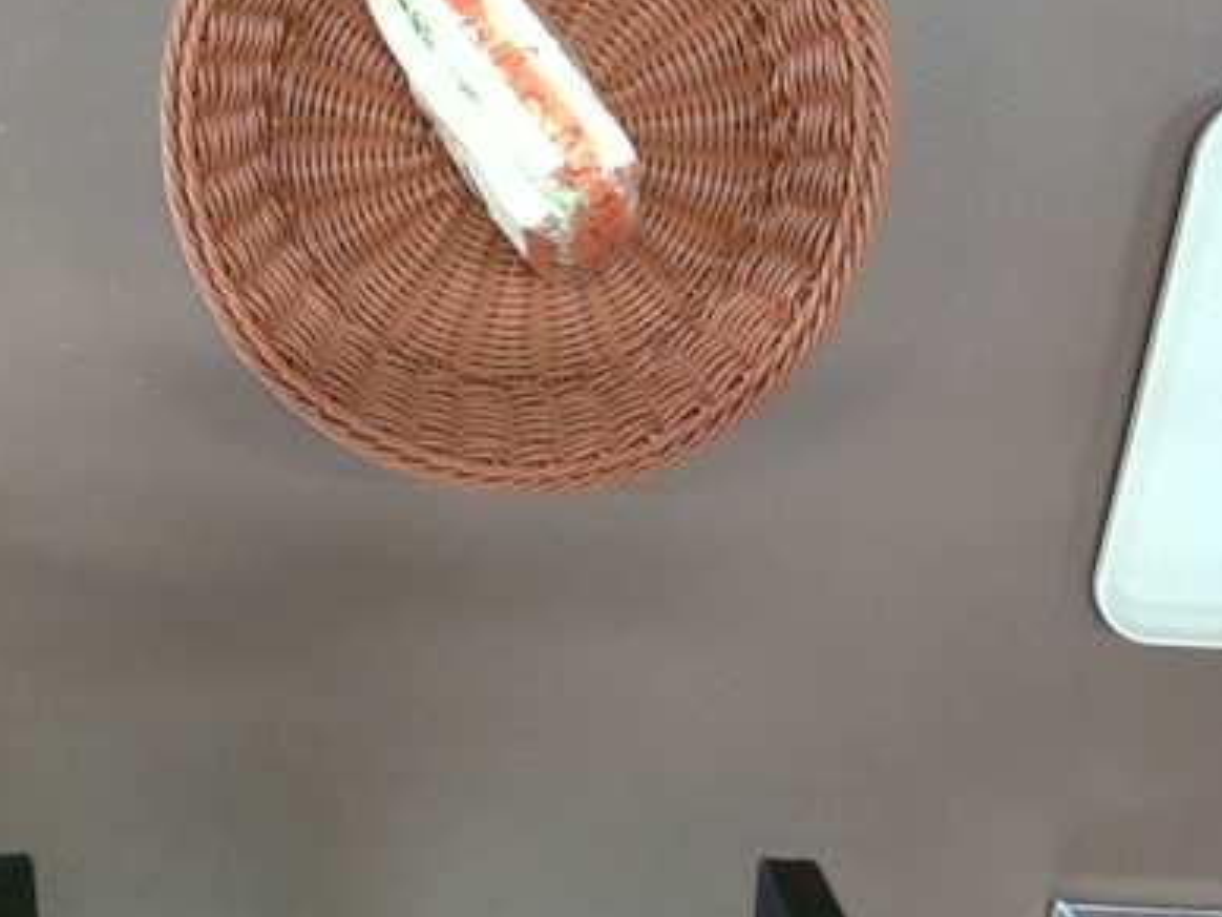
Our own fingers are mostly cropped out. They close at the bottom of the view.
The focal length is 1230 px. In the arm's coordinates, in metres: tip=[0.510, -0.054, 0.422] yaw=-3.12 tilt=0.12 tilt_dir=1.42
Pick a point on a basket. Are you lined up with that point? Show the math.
Basket: at (332, 282)
Going straight down, the gripper lands at: (482, 346)
Gap right in the picture ≈ -0.067 m
Gap up in the picture ≈ 0.030 m
Picture right, in the arm's axes = (cos(yaw), sin(yaw)) = (cos(-3.12), sin(-3.12)) = (-1.000, -0.022)
Picture up, in the arm's axes = (-sin(yaw), cos(yaw)) = (0.022, -1.000)
Move = gap right · picture right + gap up · picture up = -0.067 · (-1.000, -0.022) + 0.030 · (0.022, -1.000) = (0.068, -0.029) m
Target = tip + move = (0.510, -0.054) + (0.068, -0.029) = (0.578, -0.083) m
Length of the move = √(0.068² + (-0.029)²) = 0.074 m
Lined up (within 0.02 m)? 0.074 ≥ 0.02, so no
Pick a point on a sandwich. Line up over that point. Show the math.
Sandwich: at (499, 86)
Going straight down, the gripper lands at: (482, 346)
Gap right in the picture ≈ 0.010 m
Gap up in the picture ≈ 0.111 m
Picture right, in the arm's axes = (cos(yaw), sin(yaw)) = (cos(-3.12), sin(-3.12)) = (-1.000, -0.022)
Picture up, in the arm's axes = (-sin(yaw), cos(yaw)) = (0.022, -1.000)
Move = gap right · picture right + gap up · picture up = 0.010 · (-1.000, -0.022) + 0.111 · (0.022, -1.000) = (-0.008, -0.111) m
Target = tip + move = (0.510, -0.054) + (-0.008, -0.111) = (0.502, -0.165) m
Length of the move = √((-0.008)² + (-0.111)²) = 0.111 m
Already lined up (within 0.02 m)? 0.111 ≥ 0.02, so no
